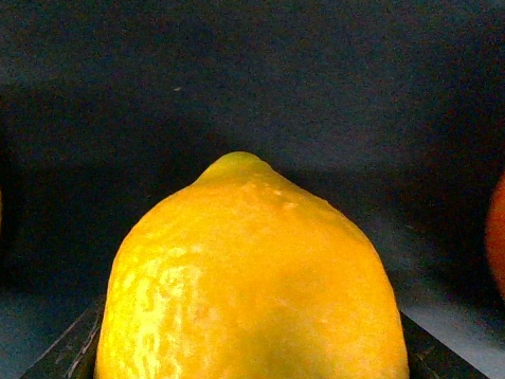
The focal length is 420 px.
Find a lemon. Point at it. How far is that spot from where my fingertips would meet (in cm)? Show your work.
Where the fingertips would meet: pixel (235, 311), depth ≈ 10.0 cm
Lemon: pixel (252, 348), depth ≈ 6.4 cm
Forward = object depth − fingertip depth = 6.4 − 10.0 = -3.6 cm
Right of the fingertips ≈ 0.0 cm
Down from the fingertips ≈ -0.2 cm
Straight-line distance = √(forward² + right² + down²) = √((-3.6)² + 0.0² + (-0.2)²) = 3.6 cm
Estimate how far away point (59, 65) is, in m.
0.154
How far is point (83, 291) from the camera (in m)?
0.147
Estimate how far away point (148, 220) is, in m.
0.080
